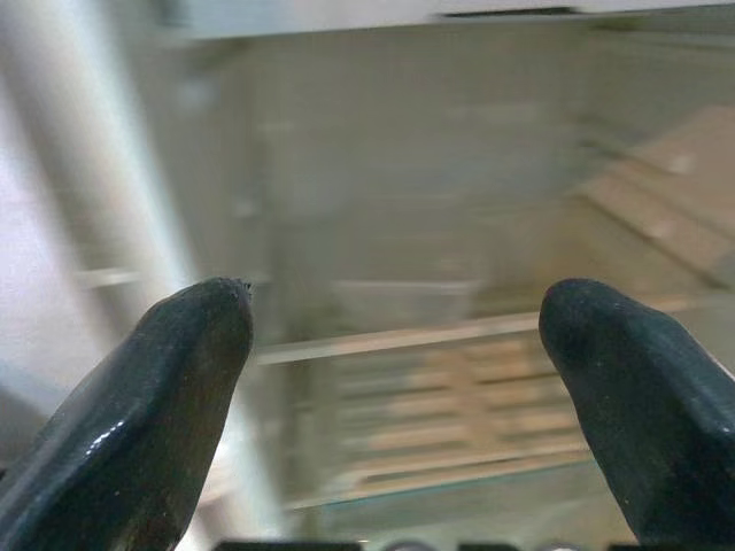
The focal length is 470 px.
**Question:** Pick the nearer of the surface at column 202, row 476 and the surface at column 108, row 105. Reply in plain English.
**Answer:** The nearer one is the surface at column 202, row 476.

**Question:** Depth reading at the surface at column 237, row 520? Reply in plain English.
**Answer:** The depth is 0.292 metres.

**Question:** farther from camera: the surface at column 379, row 425 than the surface at column 608, row 382? True or false?
**Answer:** true

**Question:** Estimate the camera's range to the surface at column 597, row 308. Reply in plain English.
**Answer:** The camera is 0.083 metres from the surface at column 597, row 308.

**Question:** Estimate how far the surface at column 237, row 520 lies from the surface at column 608, row 382 in the physical scene. Reply in plain English.
**Answer:** Just about 0.280 metres.

**Question:** Compute the depth of the surface at column 689, row 242 in camera coordinates. Reply in plain English.
**Answer:** 0.380 metres or so.

**Question:** How far off is the surface at column 597, row 308 from the surface at column 202, row 476? Reply in plain English.
**Answer:** ~0.076 metres

